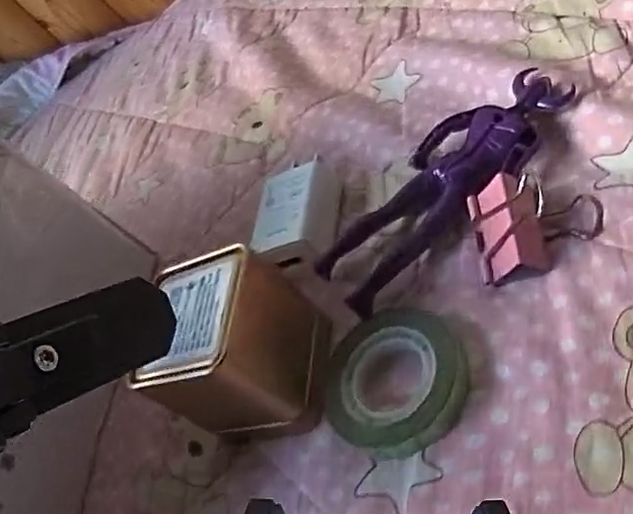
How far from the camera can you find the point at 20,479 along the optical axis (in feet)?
0.743

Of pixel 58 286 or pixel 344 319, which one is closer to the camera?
pixel 344 319

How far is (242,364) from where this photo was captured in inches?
7.07

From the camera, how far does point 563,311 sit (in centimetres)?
17.2

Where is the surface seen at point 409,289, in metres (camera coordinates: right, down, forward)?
(0.032, 0.011, 0.210)

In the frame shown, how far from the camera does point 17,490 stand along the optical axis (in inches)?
8.83

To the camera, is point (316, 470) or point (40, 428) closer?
point (316, 470)

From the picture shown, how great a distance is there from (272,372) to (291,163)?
0.443 ft

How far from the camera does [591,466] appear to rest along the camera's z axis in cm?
14.1

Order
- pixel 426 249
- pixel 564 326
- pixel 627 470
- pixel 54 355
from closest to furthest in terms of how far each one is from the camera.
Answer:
pixel 54 355 → pixel 627 470 → pixel 564 326 → pixel 426 249

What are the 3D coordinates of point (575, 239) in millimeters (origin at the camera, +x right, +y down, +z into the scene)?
(82, -8, 183)

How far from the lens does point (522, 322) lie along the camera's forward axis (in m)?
0.178

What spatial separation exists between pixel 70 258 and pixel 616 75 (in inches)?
9.79

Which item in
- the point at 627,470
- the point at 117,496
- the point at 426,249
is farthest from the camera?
the point at 117,496

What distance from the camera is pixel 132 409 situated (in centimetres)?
26.5

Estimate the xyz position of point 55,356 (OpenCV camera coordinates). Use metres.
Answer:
(-0.049, 0.017, 0.105)

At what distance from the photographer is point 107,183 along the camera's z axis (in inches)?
16.62

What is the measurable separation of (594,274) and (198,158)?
24.7cm

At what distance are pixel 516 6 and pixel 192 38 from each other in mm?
308

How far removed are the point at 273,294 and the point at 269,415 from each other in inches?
1.58

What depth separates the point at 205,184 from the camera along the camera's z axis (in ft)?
1.096

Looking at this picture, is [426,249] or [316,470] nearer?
[316,470]

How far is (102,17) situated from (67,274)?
0.483 m
